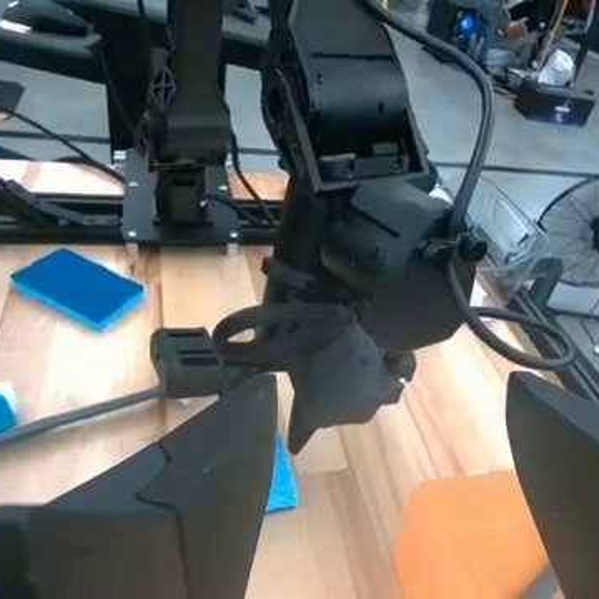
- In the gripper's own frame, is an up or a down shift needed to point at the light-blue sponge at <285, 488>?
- Down
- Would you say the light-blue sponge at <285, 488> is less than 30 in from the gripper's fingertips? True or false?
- True
